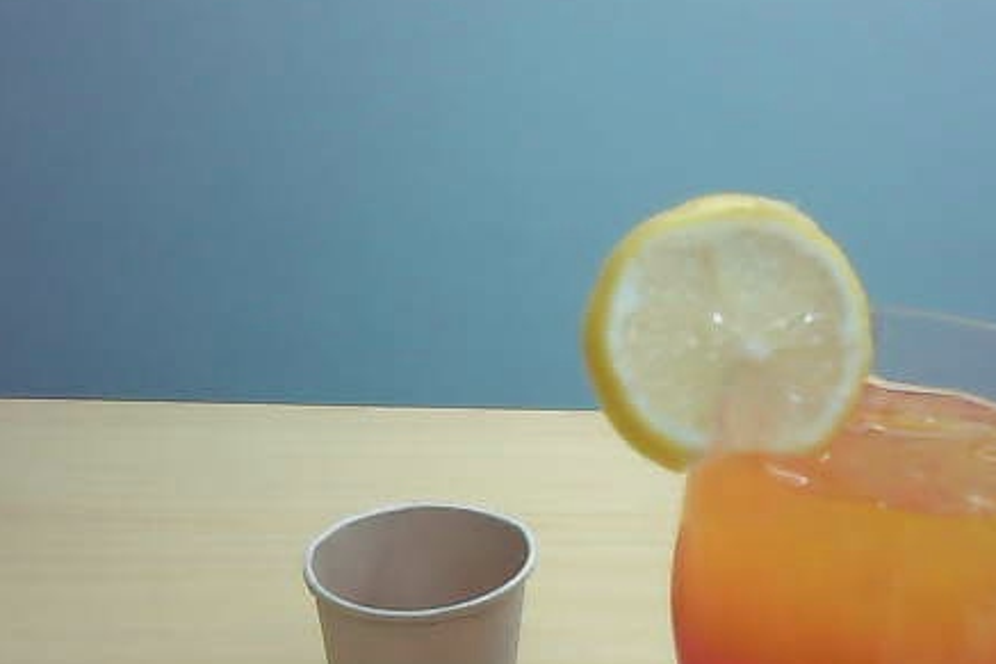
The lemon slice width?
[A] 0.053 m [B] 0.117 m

A

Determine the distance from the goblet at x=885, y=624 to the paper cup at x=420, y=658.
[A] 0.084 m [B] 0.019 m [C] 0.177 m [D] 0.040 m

C

